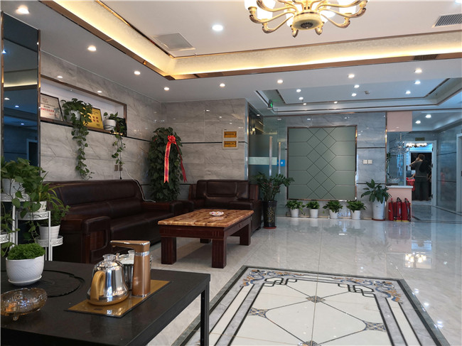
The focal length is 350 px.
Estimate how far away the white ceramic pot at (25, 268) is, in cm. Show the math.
Edge pixels: (6, 269), (43, 269)
Actual size ≈ 15.0 cm
Size in pixels = 43 - 6 = 37 px
Depth = focal length · actual size / size in pixels = 350 · 15.0 / 37 = 141.9 cm
